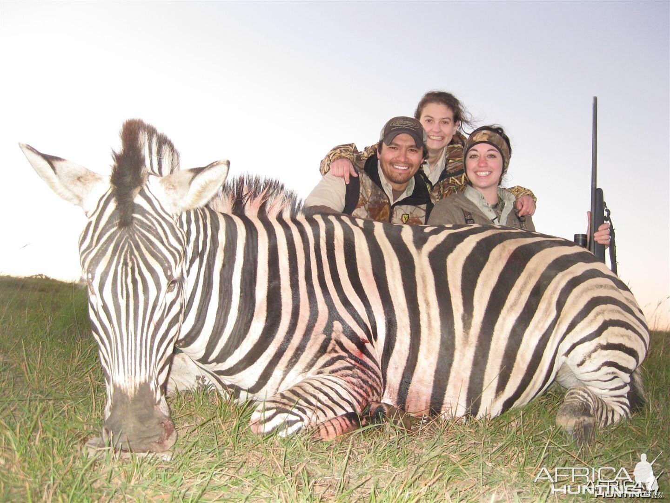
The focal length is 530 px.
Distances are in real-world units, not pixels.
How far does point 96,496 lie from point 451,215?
421 cm

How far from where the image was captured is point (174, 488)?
1958 millimetres

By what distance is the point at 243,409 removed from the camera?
2.80m

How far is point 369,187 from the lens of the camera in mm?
5719

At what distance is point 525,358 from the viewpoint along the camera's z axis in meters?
3.27

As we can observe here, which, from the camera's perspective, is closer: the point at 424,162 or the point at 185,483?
the point at 185,483

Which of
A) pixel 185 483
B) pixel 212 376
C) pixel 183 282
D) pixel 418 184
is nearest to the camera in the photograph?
pixel 185 483

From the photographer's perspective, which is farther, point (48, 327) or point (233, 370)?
point (48, 327)

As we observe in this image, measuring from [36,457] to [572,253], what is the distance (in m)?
3.27

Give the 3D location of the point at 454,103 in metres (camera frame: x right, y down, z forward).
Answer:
(1.52, -1.88, 6.75)

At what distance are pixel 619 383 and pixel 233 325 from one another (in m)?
2.43

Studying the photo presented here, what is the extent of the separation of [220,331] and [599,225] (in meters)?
4.74

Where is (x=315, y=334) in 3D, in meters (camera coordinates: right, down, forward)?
(-0.10, 0.45, 2.88)

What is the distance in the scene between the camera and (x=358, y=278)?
10.2ft

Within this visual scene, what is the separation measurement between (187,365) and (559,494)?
6.91 feet

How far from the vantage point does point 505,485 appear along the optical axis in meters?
2.36

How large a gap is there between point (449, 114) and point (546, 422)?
4303mm

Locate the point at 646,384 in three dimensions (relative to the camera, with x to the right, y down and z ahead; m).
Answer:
(2.64, 1.13, 4.52)

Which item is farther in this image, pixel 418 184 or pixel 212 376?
pixel 418 184

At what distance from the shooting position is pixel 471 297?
10.8 feet

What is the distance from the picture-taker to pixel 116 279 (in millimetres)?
2168

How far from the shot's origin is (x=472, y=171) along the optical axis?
5.47m

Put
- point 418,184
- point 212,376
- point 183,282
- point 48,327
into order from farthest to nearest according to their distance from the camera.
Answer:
point 418,184 > point 48,327 > point 212,376 > point 183,282
